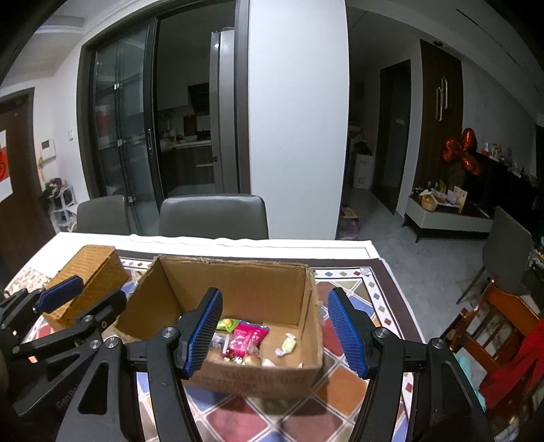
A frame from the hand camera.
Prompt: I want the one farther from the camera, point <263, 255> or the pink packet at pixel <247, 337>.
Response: Point <263, 255>

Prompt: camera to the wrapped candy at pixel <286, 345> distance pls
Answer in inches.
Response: 11.8 in

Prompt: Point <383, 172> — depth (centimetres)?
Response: 284.6 cm

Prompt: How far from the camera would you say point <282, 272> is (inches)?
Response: 11.1 in

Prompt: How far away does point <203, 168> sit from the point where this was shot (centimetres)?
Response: 314.5 cm

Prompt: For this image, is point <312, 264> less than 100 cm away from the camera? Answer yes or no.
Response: Yes

